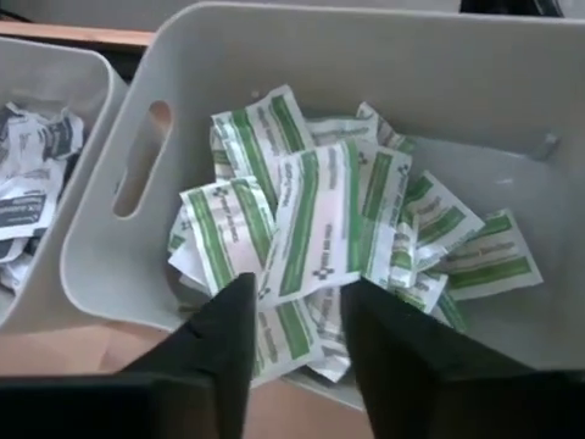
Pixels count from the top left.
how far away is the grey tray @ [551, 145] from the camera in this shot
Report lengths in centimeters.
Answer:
18.0cm.
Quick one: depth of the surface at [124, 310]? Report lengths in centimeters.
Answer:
15.7cm.
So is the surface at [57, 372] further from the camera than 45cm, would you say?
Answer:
No.
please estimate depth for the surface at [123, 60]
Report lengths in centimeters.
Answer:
26.9cm.
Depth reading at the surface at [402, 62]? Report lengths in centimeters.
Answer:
16.3cm.
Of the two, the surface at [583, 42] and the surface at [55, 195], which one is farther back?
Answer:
The surface at [55, 195].
